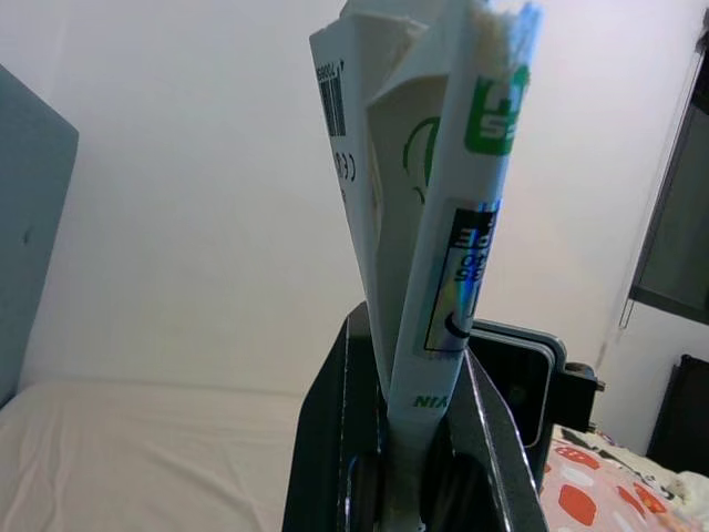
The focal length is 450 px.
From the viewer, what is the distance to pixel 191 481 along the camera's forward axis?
736mm

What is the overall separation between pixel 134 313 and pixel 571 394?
90.2 centimetres

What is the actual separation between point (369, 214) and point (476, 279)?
0.058 feet

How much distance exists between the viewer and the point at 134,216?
86.1cm

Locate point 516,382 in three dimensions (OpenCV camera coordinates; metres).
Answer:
(0.061, 0.046, 0.173)

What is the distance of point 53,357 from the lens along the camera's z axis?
879mm

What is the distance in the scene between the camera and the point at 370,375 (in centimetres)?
7.4

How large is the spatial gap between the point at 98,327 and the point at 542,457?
3.034ft

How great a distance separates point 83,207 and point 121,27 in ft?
1.092

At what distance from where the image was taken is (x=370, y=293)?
66mm

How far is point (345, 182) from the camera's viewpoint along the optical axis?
7.2 cm

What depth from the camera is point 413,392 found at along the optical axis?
6.3 cm

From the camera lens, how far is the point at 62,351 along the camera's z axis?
0.880 metres

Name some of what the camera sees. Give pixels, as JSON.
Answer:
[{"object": "tube", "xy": [428, 222]}]

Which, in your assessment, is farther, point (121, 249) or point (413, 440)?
point (121, 249)

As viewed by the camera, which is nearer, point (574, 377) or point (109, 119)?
point (574, 377)

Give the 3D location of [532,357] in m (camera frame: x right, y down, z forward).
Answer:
(0.066, 0.035, 0.169)
